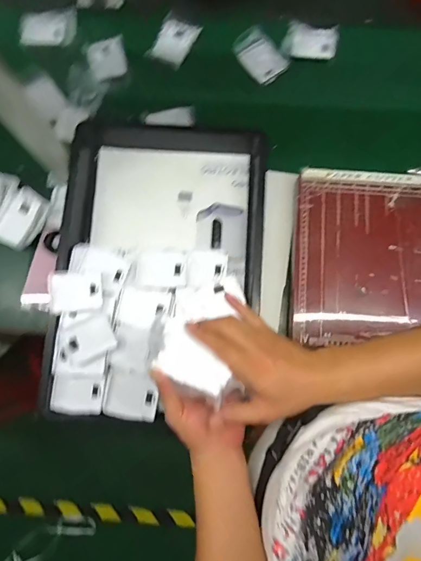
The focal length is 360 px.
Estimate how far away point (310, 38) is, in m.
0.786
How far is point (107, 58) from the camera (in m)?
0.780
